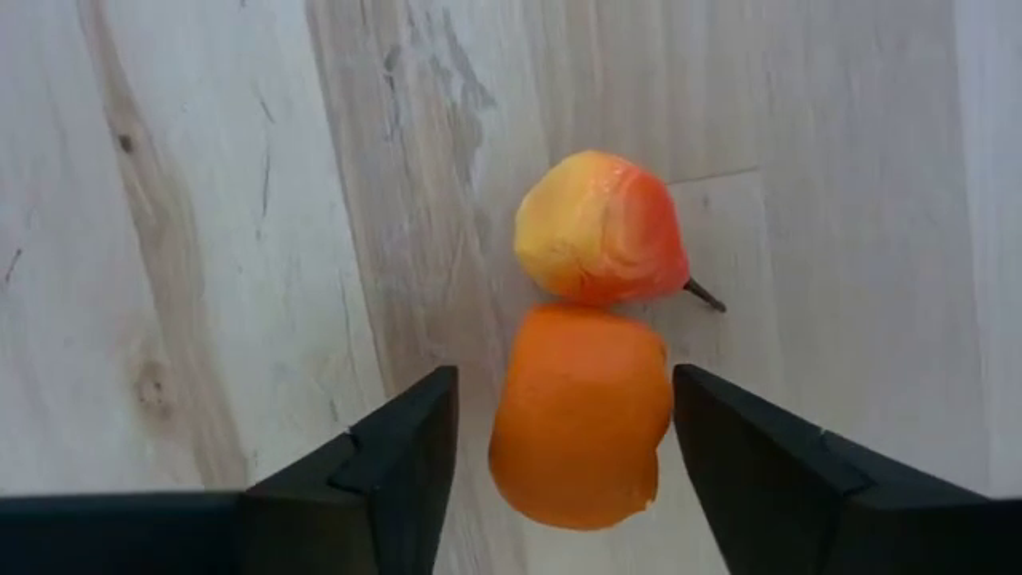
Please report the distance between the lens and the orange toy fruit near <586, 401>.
9.2cm.
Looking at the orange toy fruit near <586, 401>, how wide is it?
3.1cm.
